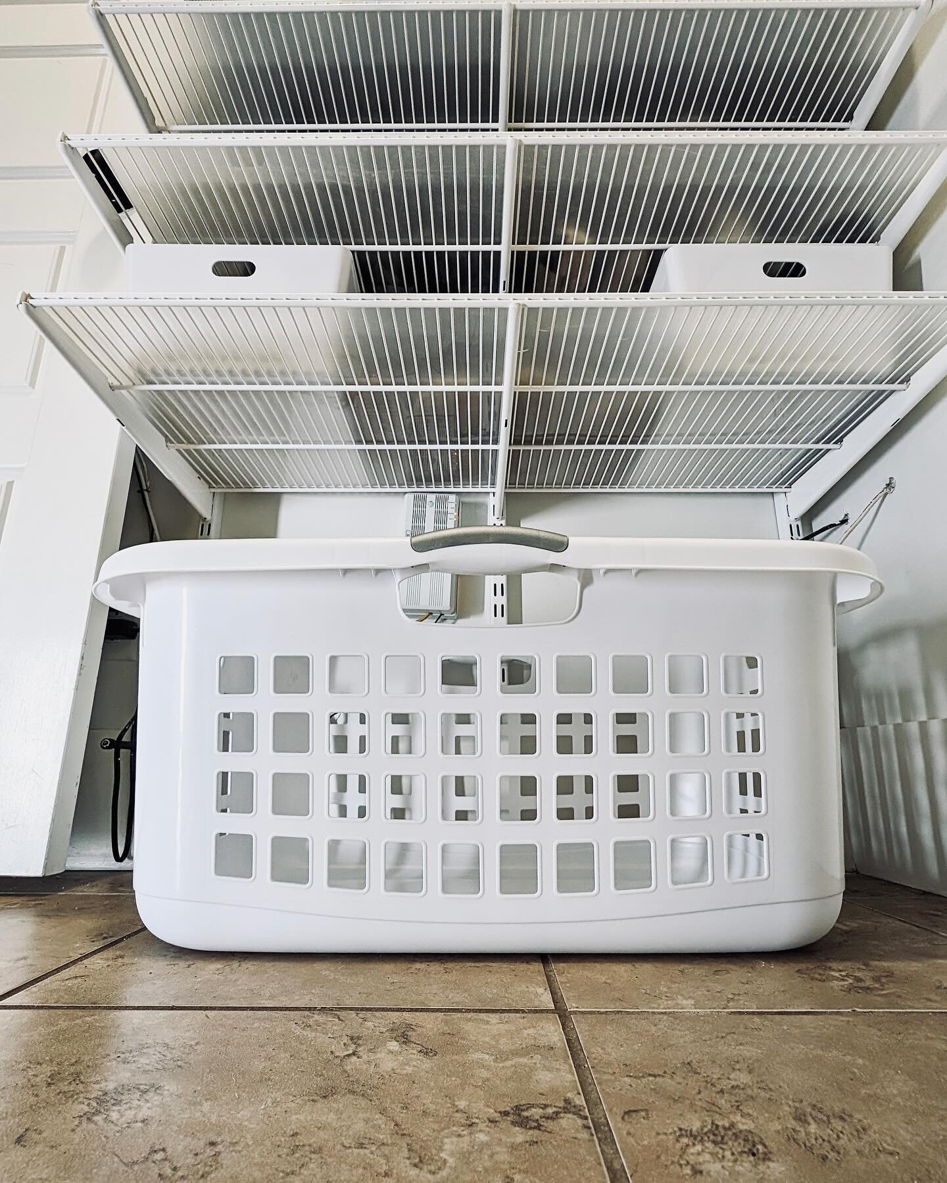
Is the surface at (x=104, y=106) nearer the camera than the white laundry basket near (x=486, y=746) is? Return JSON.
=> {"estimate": false}
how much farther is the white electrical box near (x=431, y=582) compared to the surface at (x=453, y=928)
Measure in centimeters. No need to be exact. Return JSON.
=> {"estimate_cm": 54}
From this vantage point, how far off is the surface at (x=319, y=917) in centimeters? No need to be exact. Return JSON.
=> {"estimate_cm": 79}
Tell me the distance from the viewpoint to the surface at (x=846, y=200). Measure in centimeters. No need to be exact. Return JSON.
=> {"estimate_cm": 112}
